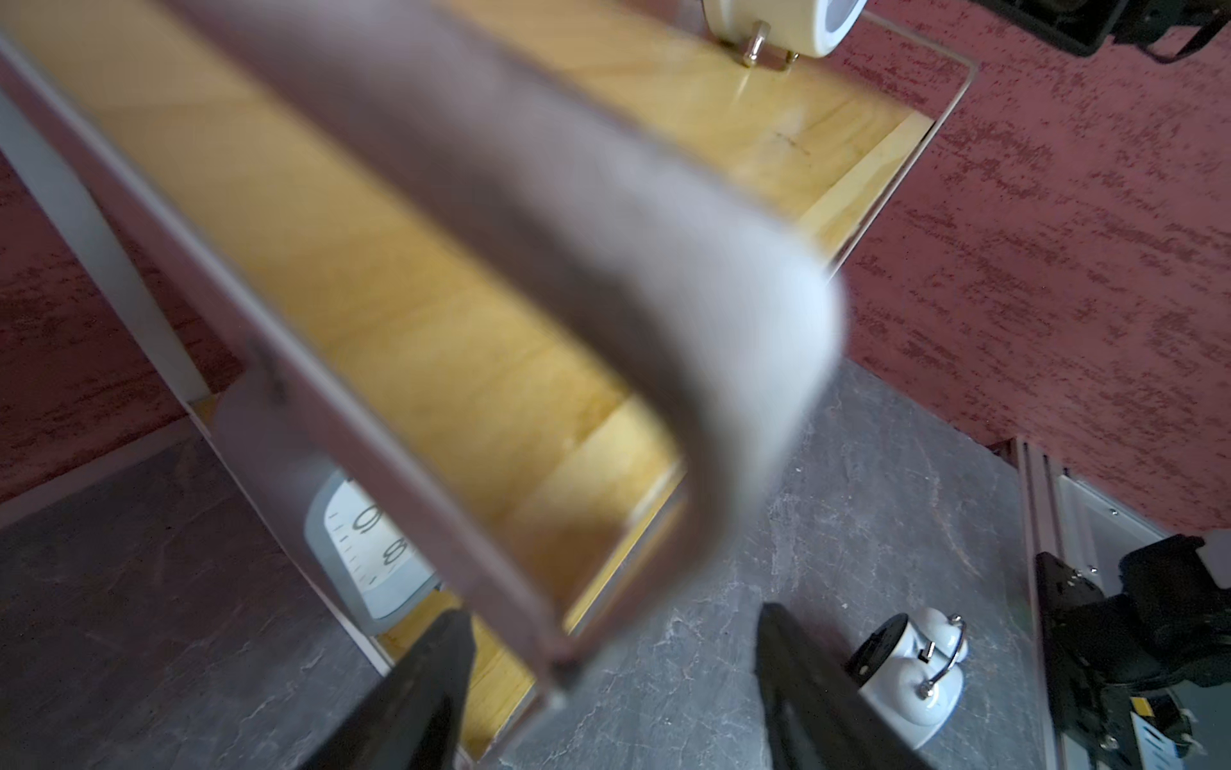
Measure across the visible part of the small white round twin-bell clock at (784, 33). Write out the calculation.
Real size ≈ 5.3 cm
Endpoints: (714, 33), (846, 33)
Size in pixels = 846 − 714 = 132 px
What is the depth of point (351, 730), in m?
0.063
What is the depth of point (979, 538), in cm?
51.9
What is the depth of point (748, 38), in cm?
16.7
